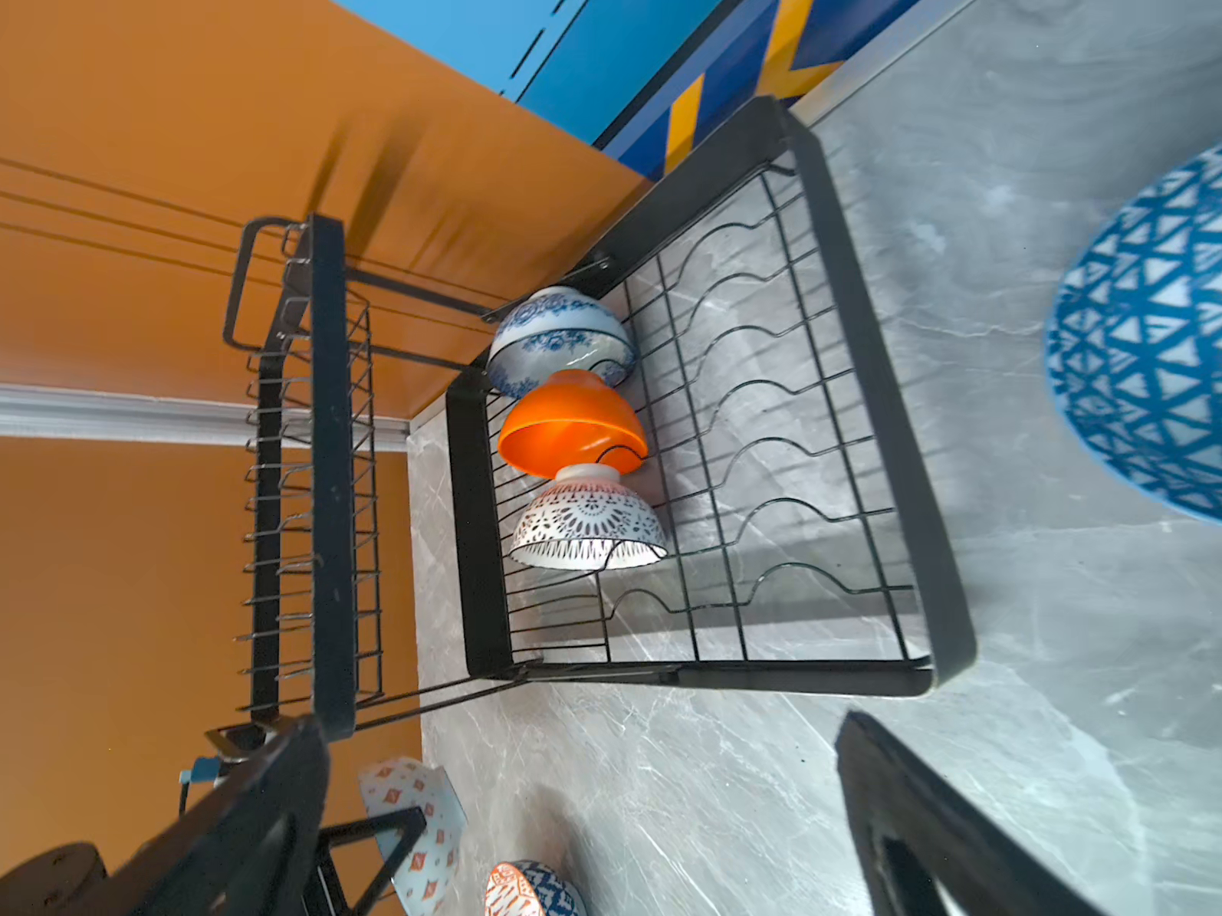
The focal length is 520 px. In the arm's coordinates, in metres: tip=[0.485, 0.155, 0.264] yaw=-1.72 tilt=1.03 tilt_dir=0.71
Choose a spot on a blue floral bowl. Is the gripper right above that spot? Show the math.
Blue floral bowl: at (1193, 314)
Going straight down, the gripper lands at: (971, 600)
Offset right in the image ≈ 0.078 m
Offset up in the image ≈ 0.107 m
Image right, in the arm's axes = (cos(yaw), sin(yaw)) = (cos(-1.72), sin(-1.72)) = (-0.149, -0.989)
Image up, in the arm's axes = (-sin(yaw), cos(yaw)) = (0.989, -0.149)
Move = offset right × image right + offset up × image up = 0.078 × (-0.149, -0.989) + 0.107 × (0.989, -0.149) = (0.094, -0.093) m
Target = tip + move = (0.485, 0.155) + (0.094, -0.093) = (0.579, 0.062) m
Length of the move = √(0.094² + (-0.093)²) = 0.132 m
Lined up (within 0.02 m)? 0.132 ≥ 0.02, so no
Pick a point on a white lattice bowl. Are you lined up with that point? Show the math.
White lattice bowl: at (590, 525)
Going straight down, the gripper lands at: (971, 600)
Offset right in the image ≈ -0.173 m
Offset up in the image ≈ 0.034 m
Image right, in the arm's axes = (cos(yaw), sin(yaw)) = (cos(-1.72), sin(-1.72)) = (-0.149, -0.989)
Image up, in the arm's axes = (-sin(yaw), cos(yaw)) = (0.989, -0.149)
Move = offset right × image right + offset up × image up = -0.173 × (-0.149, -0.989) + 0.034 × (0.989, -0.149) = (0.059, 0.166) m
Target = tip + move = (0.485, 0.155) + (0.059, 0.166) = (0.544, 0.321) m
Length of the move = √(0.059² + 0.166²) = 0.176 m
Lined up (within 0.02 m)? 0.176 ≥ 0.02, so no
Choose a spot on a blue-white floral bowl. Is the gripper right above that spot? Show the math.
Blue-white floral bowl: at (560, 333)
Going straight down, the gripper lands at: (971, 600)
Offset right in the image ≈ -0.213 m
Offset up in the image ≈ 0.162 m
Image right, in the arm's axes = (cos(yaw), sin(yaw)) = (cos(-1.72), sin(-1.72)) = (-0.149, -0.989)
Image up, in the arm's axes = (-sin(yaw), cos(yaw)) = (0.989, -0.149)
Move = offset right × image right + offset up × image up = -0.213 × (-0.149, -0.989) + 0.162 × (0.989, -0.149) = (0.192, 0.187) m
Target = tip + move = (0.485, 0.155) + (0.192, 0.187) = (0.677, 0.342) m
Length of the move = √(0.192² + 0.187²) = 0.268 m
Lined up (within 0.02 m)? 0.268 ≥ 0.02, so no
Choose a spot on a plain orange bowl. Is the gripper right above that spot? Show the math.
Plain orange bowl: at (569, 423)
Going straight down, the gripper lands at: (971, 600)
Offset right in the image ≈ -0.225 m
Offset up in the image ≈ 0.104 m
Image right, in the arm's axes = (cos(yaw), sin(yaw)) = (cos(-1.72), sin(-1.72)) = (-0.149, -0.989)
Image up, in the arm's axes = (-sin(yaw), cos(yaw)) = (0.989, -0.149)
Move = offset right × image right + offset up × image up = -0.225 × (-0.149, -0.989) + 0.104 × (0.989, -0.149) = (0.136, 0.207) m
Target = tip + move = (0.485, 0.155) + (0.136, 0.207) = (0.621, 0.362) m
Length of the move = √(0.136² + 0.207²) = 0.248 m
Lined up (within 0.02 m)? 0.248 ≥ 0.02, so no
